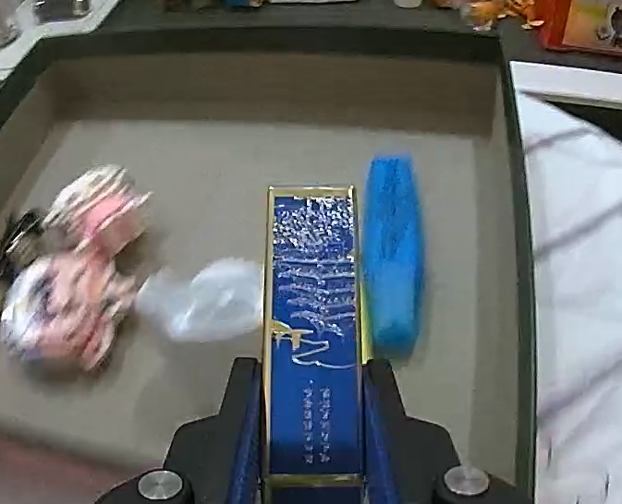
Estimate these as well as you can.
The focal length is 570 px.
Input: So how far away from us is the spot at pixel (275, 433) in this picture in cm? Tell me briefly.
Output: 10.4cm from the camera.
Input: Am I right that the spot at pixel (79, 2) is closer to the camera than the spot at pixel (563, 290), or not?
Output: No.
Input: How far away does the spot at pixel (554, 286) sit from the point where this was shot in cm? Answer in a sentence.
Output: It's 24.3cm away.
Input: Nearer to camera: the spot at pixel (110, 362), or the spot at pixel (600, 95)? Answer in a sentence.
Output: The spot at pixel (110, 362) is closer.
